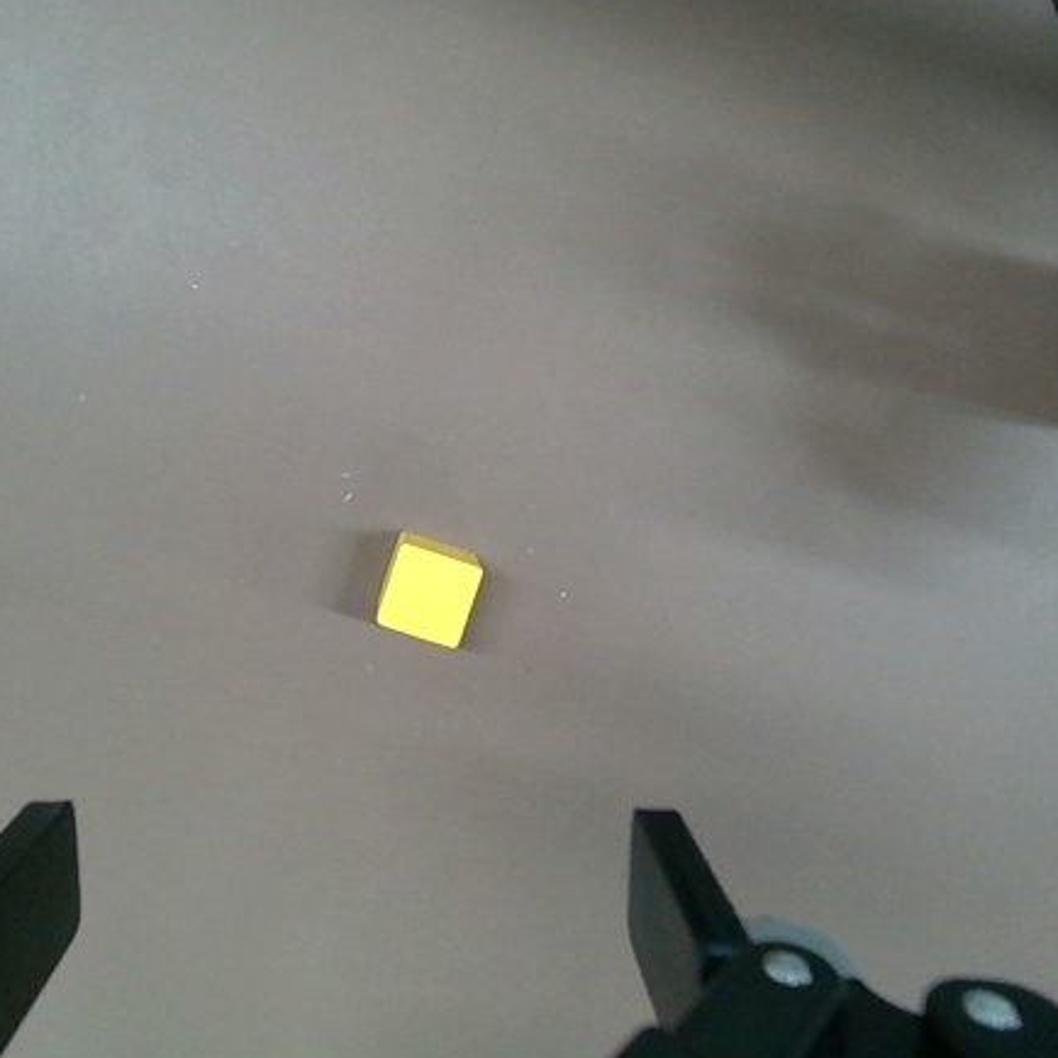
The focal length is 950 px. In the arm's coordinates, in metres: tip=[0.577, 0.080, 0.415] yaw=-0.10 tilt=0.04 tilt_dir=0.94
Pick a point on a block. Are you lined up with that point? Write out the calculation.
Block: pixel (430, 593)
Going straight down, the gripper lands at: (386, 532)
Error right in the picture ≈ 0.024 m
Error up in the picture ≈ -0.030 m
Picture right, in the arm's axes = (cos(yaw), sin(yaw)) = (cos(-0.10), sin(-0.10)) = (0.995, -0.100)
Picture up, in the arm's axes = (-sin(yaw), cos(yaw)) = (0.100, 0.995)
Move = error right * picture right + error up * picture up = 0.024 * (0.995, -0.100) + (-0.030) * (0.100, 0.995) = (0.021, -0.032) m
Goal = tip + move = (0.577, 0.080) + (0.021, -0.032) = (0.598, 0.048) m
Length of the move = sqrt(0.021^2 + (-0.032)^2) = 0.038 m
Lined up (within 0.02 m)? 0.038 >= 0.02, so no
